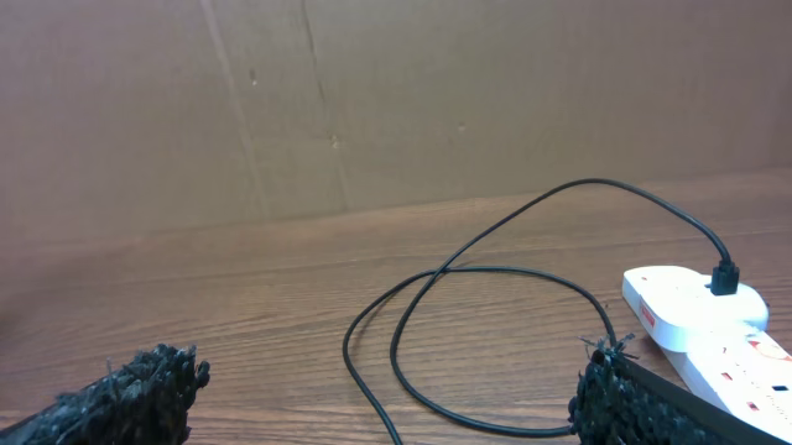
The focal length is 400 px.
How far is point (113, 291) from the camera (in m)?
0.549
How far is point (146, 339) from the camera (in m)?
0.434
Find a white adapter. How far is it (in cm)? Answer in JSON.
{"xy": [705, 326], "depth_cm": 26.1}
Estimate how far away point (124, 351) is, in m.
0.421
